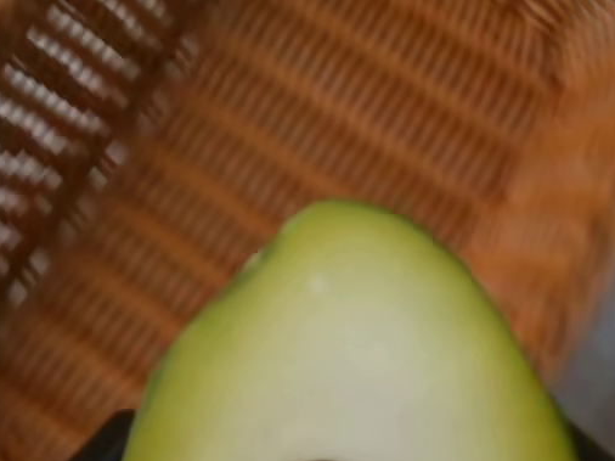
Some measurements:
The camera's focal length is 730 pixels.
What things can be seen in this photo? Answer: A smooth, rounded green object that looks like a fruit, a woven basket, and dark bits at the lower edges that may be the gripper's fingers.
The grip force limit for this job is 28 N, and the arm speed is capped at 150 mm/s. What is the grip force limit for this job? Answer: The grip force limit is 28 N.
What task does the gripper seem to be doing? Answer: Picking up or placing something at a basket
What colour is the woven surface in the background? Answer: The woven surface is orange-brown.
The green fruit at (347,343): less than 0.2 m from camera? Write 1 for yes and 0 for no. Answer: 1
